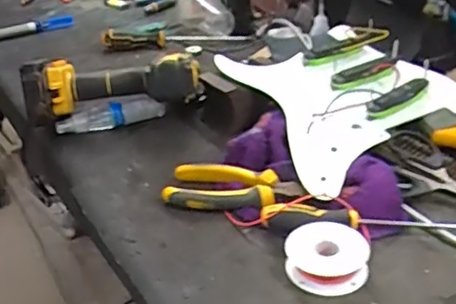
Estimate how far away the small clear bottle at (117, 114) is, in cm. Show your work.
Opposite edges: (55, 130), (164, 103)
Actual span ≈ 14.0 cm
Apparent span = sqrt((164 - 55)^2 + (130 - 103)^2) = 112 px
Focal length ≈ 560 px
Distance = focal length * actual span / apparent span = 560 * 14.0 / 112 = 70.0 cm
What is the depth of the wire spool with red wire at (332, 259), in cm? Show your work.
Opposite edges: (284, 252), (371, 252)
Actual span ≈ 6.9 cm
Apparent span = 371 - 284 = 87 px
Distance = focal length * actual span / apparent span = 560 * 6.9 / 87 = 44.4 cm
